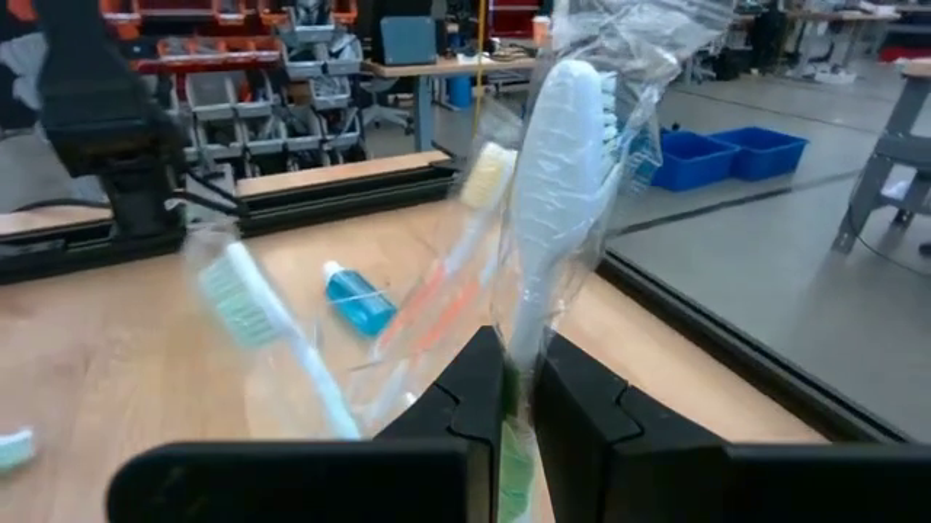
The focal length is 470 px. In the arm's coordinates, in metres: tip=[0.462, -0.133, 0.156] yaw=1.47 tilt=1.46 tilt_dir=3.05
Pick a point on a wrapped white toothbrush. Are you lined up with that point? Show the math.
Wrapped white toothbrush: at (559, 173)
Where the gripper would land, going straight down: (513, 343)
Error right in the picture ≈ 0.007 m
Error up in the picture ≈ -0.005 m, ignoring height (the point only appears above the landing spot because of the viewpoint)
Picture right, in the arm's axes = (cos(yaw), sin(yaw)) = (cos(1.47), sin(1.47)) = (0.101, 0.995)
Picture up, in the arm's axes = (-sin(yaw), cos(yaw)) = (-0.995, 0.101)
Move = error right × picture right + error up × picture up = 0.007 × (0.101, 0.995) + (-0.005) × (-0.995, 0.101) = (0.006, 0.006) m
New position = tip + move = (0.462, -0.133) + (0.006, 0.006) = (0.468, -0.127) m
Distance to move = √(0.006² + 0.006²) = 0.008 m
Lined up (within 0.02 m)? 0.008 < 0.02, so yes
